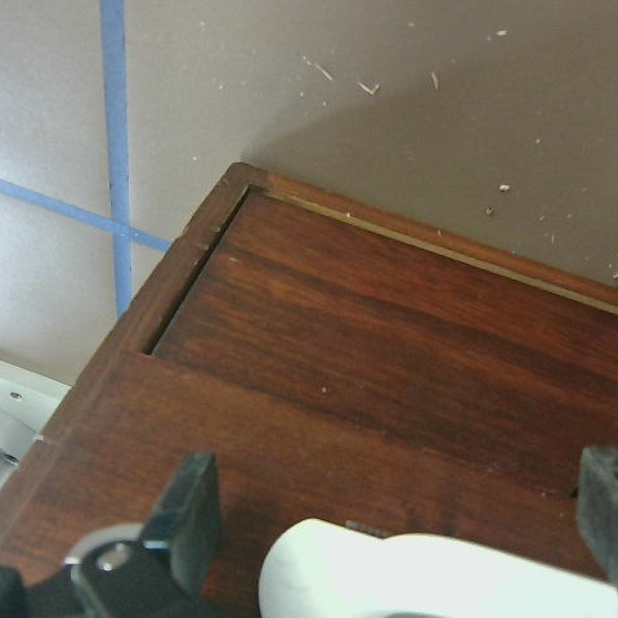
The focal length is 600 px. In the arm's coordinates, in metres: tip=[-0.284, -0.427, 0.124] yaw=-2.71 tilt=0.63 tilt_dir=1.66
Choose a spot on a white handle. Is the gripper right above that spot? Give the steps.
White handle: pixel (421, 573)
Spot straight below the gripper: (461, 182)
Error right in the picture ~ 0.011 m, after correcting for the viewing angle (in raw pixels, the point is left of the landing spot)
Error up in the picture ~ -0.034 m
Picture right, in the arm's axes = (cos(yaw), sin(yaw)) = (cos(-2.71), sin(-2.71)) = (-0.908, -0.418)
Picture up, in the arm's axes = (-sin(yaw), cos(yaw)) = (0.418, -0.908)
Move = error right * picture right + error up * picture up = 0.011 * (-0.908, -0.418) + (-0.034) * (0.418, -0.908) = (-0.024, 0.026) m
New position = tip + move = (-0.284, -0.427) + (-0.024, 0.026) = (-0.308, -0.401) m
Distance to move = sqrt((-0.024)**2 + 0.026**2) = 0.035 m
Lined up (within 0.02 m)? 0.035 >= 0.02, so no
